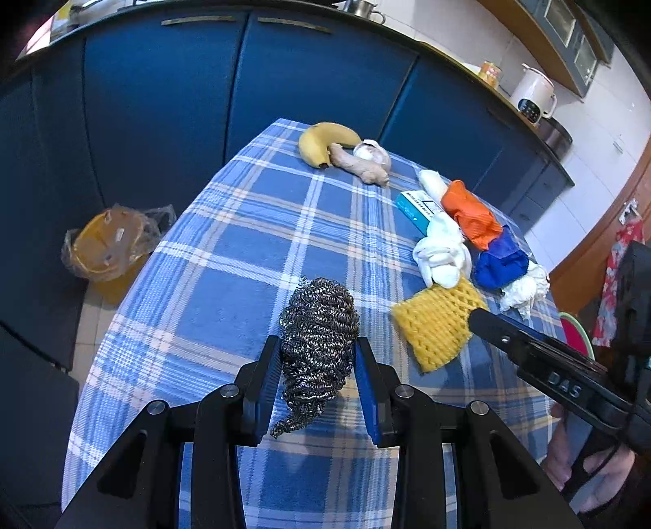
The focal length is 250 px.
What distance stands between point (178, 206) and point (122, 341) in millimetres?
605

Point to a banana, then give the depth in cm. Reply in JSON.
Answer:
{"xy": [322, 140], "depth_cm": 28.5}

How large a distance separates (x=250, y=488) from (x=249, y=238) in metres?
0.172

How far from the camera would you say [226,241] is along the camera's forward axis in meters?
0.183

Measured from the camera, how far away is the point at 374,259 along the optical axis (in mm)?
216

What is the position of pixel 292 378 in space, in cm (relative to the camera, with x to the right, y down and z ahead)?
(-1.2, 4.4, 10.3)

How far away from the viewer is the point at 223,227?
190 mm

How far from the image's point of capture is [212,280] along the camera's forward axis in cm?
15.9

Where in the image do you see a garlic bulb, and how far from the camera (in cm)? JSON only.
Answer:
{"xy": [372, 151], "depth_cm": 30.1}

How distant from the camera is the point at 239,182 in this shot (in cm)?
23.1

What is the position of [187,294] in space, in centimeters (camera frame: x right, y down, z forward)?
(-8.6, 1.0, 14.7)

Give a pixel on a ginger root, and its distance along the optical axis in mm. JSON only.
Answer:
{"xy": [358, 165], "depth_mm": 289}

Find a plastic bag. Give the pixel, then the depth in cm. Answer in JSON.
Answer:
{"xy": [108, 240], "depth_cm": 46.6}

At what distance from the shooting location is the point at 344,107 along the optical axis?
1.599 feet

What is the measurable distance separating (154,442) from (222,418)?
0.075 feet

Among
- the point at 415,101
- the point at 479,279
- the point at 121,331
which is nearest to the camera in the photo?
the point at 121,331

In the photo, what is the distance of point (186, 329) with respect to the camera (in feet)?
0.439

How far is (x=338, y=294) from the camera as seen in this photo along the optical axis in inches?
4.73

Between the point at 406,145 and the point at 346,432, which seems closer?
the point at 346,432

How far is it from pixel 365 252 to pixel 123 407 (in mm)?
216

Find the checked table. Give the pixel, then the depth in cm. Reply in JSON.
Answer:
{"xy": [228, 261], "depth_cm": 17.2}

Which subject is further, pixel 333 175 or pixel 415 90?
pixel 415 90

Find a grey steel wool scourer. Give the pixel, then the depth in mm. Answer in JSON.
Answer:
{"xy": [317, 330], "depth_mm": 107}
